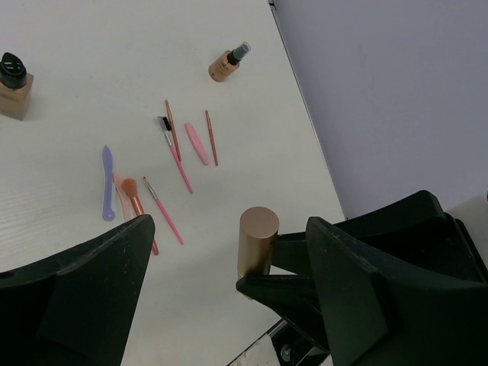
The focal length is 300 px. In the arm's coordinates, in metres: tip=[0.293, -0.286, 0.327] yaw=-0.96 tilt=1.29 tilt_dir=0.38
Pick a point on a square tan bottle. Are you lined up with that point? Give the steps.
Square tan bottle: pixel (14, 84)
Spot straight below the gripper: (84, 259)
Offset right in the image ≈ -0.111 m
Offset up in the image ≈ 0.161 m
Image right, in the arm's axes = (cos(yaw), sin(yaw)) = (cos(-0.96), sin(-0.96)) = (0.574, -0.819)
Image up, in the arm's axes = (-sin(yaw), cos(yaw)) = (0.819, 0.574)
Move = offset right × image right + offset up × image up = -0.111 × (0.574, -0.819) + 0.161 × (0.819, 0.574) = (0.068, 0.183) m
Goal = tip + move = (0.293, -0.286) + (0.068, 0.183) = (0.361, -0.103) m
Distance to move = √(0.068² + 0.183²) = 0.195 m
Lined up (within 0.02 m)? 0.195 ≥ 0.02, so no
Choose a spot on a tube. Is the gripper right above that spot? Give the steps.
Tube: pixel (258, 238)
Spot straight below the gripper: (84, 259)
Offset right in the image ≈ 0.011 m
Offset up in the image ≈ -0.008 m (measured in the arm's xy plane; from this camera angle, the point appears above the landing spot)
Image right, in the arm's axes = (cos(yaw), sin(yaw)) = (cos(-0.96), sin(-0.96)) = (0.574, -0.819)
Image up, in the arm's axes = (-sin(yaw), cos(yaw)) = (0.819, 0.574)
Move = offset right × image right + offset up × image up = 0.011 × (0.574, -0.819) + (-0.008) × (0.819, 0.574) = (0.000, -0.014) m
Goal = tip + move = (0.293, -0.286) + (0.000, -0.014) = (0.293, -0.300) m
Distance to move = √(0.000² + (-0.014)²) = 0.014 m
Lined up (within 0.02 m)? 0.014 < 0.02, so yes
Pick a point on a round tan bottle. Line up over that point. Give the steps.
Round tan bottle: pixel (227, 65)
Spot straight below the gripper: (84, 259)
Offset right in the image ≈ 0.163 m
Offset up in the image ≈ 0.345 m
Image right, in the arm's axes = (cos(yaw), sin(yaw)) = (cos(-0.96), sin(-0.96)) = (0.574, -0.819)
Image up, in the arm's axes = (-sin(yaw), cos(yaw)) = (0.819, 0.574)
Move = offset right × image right + offset up × image up = 0.163 × (0.574, -0.819) + 0.345 × (0.819, 0.574) = (0.376, 0.065) m
Goal = tip + move = (0.293, -0.286) + (0.376, 0.065) = (0.669, -0.221) m
Distance to move = √(0.376² + 0.065²) = 0.382 m
Already lined up (within 0.02 m)? 0.382 ≥ 0.02, so no
